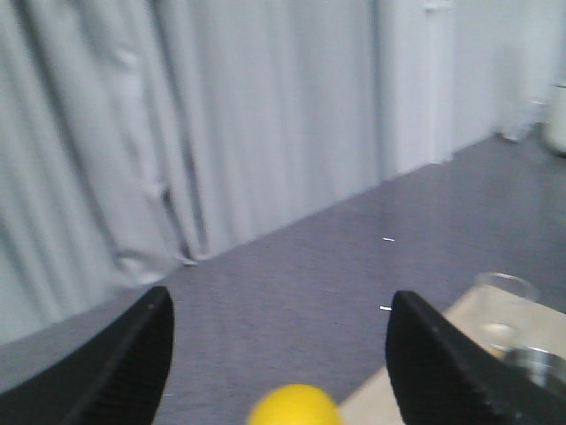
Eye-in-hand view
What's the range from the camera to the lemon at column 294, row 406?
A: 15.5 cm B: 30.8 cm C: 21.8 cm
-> B
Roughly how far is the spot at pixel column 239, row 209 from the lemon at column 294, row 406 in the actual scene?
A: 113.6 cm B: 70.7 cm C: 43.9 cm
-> C
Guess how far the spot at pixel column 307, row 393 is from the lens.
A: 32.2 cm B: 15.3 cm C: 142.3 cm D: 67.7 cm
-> A
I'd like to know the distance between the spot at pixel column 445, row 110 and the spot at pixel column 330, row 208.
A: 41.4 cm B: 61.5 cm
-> A
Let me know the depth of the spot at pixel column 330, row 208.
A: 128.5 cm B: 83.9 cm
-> B
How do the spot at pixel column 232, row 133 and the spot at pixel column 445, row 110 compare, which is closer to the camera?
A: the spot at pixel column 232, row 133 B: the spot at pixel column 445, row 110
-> A
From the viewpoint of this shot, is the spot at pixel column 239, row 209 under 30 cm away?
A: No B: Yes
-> A
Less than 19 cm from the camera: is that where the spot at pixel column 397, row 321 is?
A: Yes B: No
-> A
